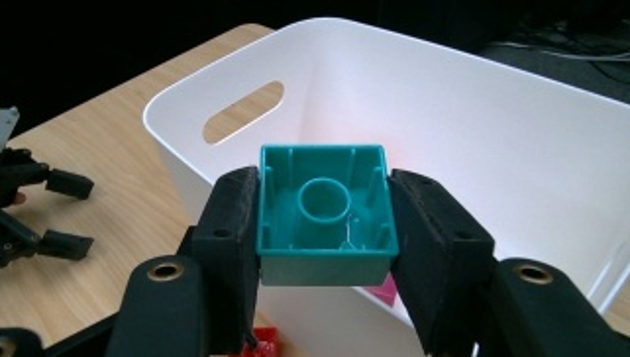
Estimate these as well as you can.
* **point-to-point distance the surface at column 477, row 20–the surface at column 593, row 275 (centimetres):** 166
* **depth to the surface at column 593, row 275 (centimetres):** 27
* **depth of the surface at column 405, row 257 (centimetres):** 9
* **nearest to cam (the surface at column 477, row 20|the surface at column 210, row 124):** surface at column 210, row 124
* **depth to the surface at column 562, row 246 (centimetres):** 29
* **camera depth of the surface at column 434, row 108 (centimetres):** 32
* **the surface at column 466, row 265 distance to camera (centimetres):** 7
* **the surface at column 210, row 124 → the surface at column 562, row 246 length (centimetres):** 37
